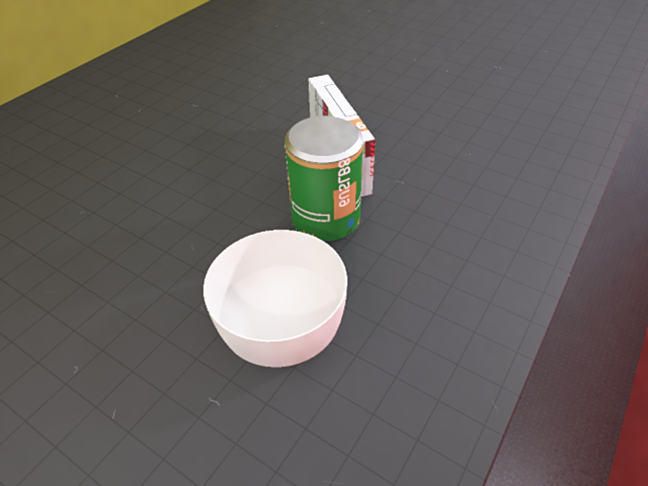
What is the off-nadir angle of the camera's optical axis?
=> 44 degrees
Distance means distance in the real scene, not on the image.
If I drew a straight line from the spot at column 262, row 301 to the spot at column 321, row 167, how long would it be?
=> 13.5 cm
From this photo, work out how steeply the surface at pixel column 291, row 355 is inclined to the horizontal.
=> 82 degrees
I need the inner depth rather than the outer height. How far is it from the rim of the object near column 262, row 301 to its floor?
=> 4.4 cm
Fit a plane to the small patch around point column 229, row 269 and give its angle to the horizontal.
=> 84 degrees
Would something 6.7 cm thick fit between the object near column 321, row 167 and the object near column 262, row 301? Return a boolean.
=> False
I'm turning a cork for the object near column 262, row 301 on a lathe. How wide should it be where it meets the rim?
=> 12.0 cm
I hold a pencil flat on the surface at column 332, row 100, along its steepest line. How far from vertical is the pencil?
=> 90 degrees
